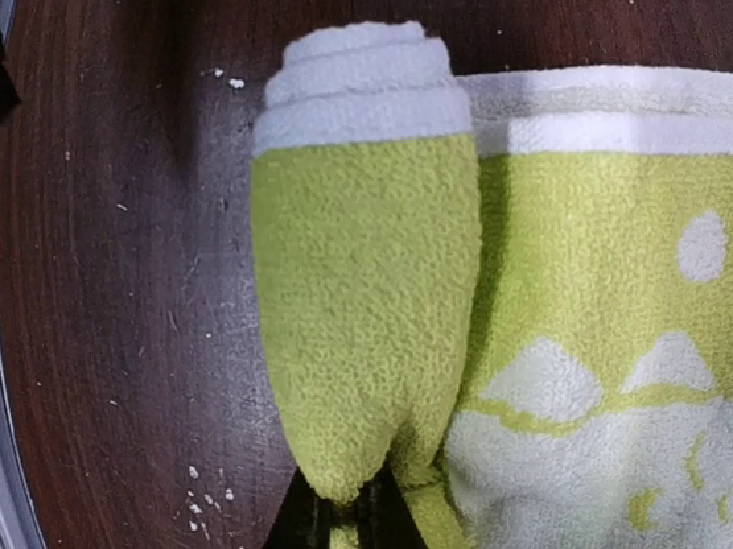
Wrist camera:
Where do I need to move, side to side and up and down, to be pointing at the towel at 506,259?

2.8 cm right and 5.2 cm up

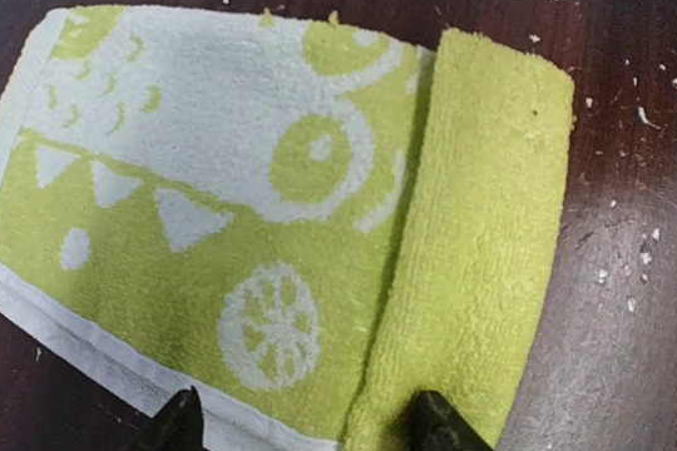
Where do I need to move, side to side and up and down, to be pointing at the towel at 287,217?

0.5 cm left and 3.6 cm up

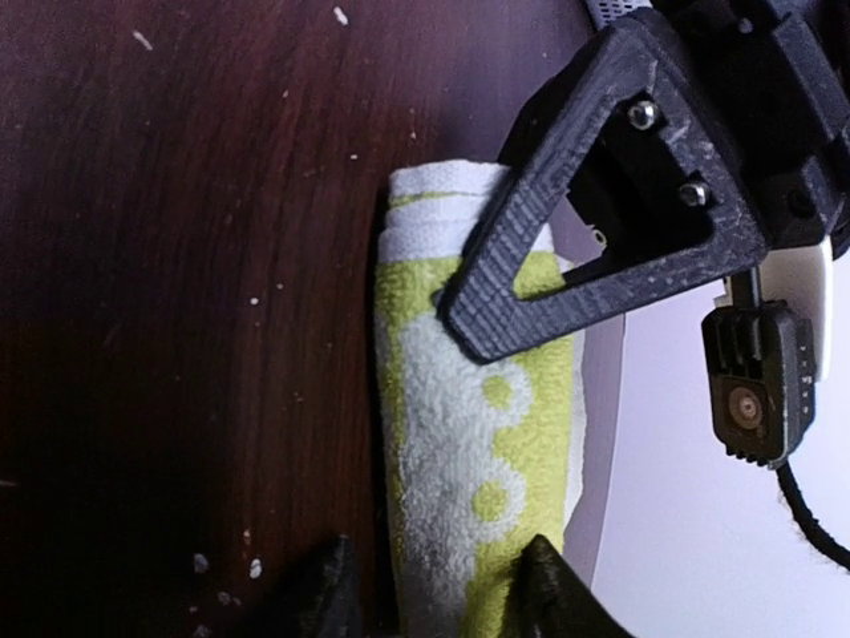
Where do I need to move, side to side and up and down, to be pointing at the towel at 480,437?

0.8 cm right and 2.8 cm up

